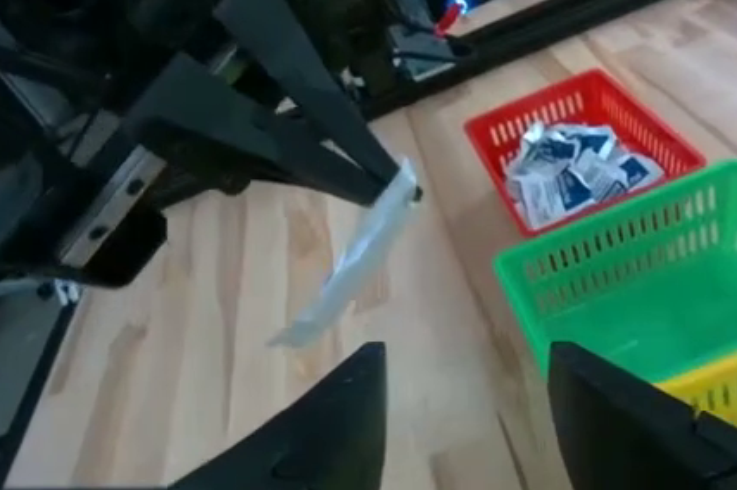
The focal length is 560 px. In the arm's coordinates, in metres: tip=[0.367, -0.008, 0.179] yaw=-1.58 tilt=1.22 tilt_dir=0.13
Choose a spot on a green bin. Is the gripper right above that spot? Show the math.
Green bin: at (689, 271)
Going straight down, the gripper lands: below the picture
Error right in the picture ≈ 0.085 m
Error up in the picture ≈ 0.184 m
Picture right, in the arm's axes = (cos(yaw), sin(yaw)) = (cos(-1.58), sin(-1.58)) = (-0.009, -1.000)
Picture up, in the arm's axes = (-sin(yaw), cos(yaw)) = (1.000, -0.009)
Move = error right × picture right + error up × picture up = 0.085 × (-0.009, -1.000) + 0.184 × (1.000, -0.009) = (0.183, -0.087) m
New position = tip + move = (0.367, -0.008) + (0.183, -0.087) = (0.550, -0.095) m
Distance to move = √(0.183² + (-0.087)²) = 0.203 m
Lined up (within 0.02 m)? 0.203 ≥ 0.02, so no
